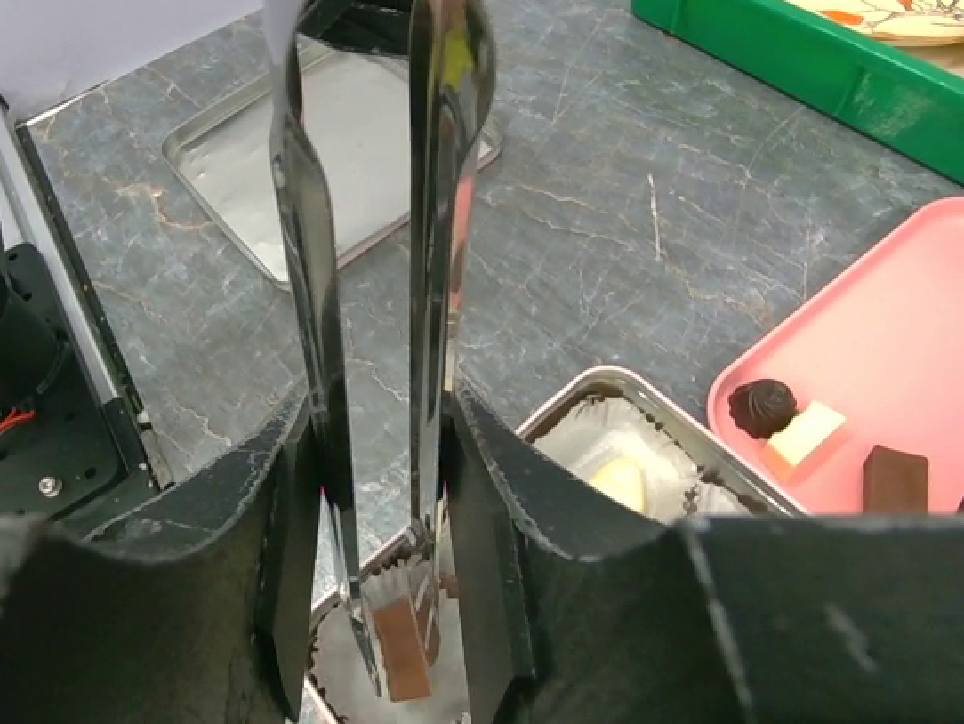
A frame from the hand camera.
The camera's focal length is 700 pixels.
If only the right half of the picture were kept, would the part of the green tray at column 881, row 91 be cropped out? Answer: no
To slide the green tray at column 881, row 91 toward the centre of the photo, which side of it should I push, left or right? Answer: right
